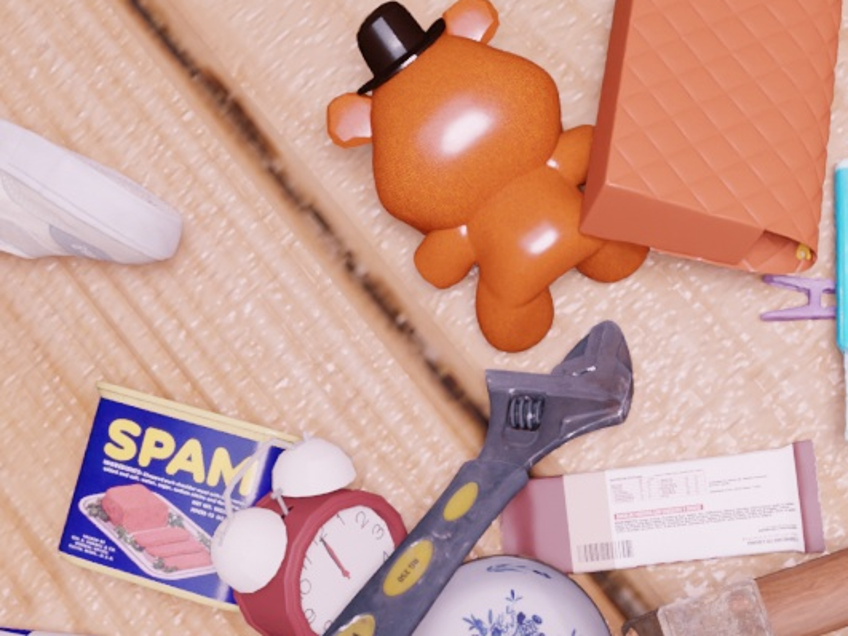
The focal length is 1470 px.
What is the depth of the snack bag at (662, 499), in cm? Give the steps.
Edges: (499, 532), (819, 493)
Actual size ~ 16.0 cm
Size in the image = sqrt((819 - 499)**2 + (532 - 493)**2) = 322 px
Distance = focal length * actual size / size in the image = 1470 * 16.0 / 322 = 73.0 cm
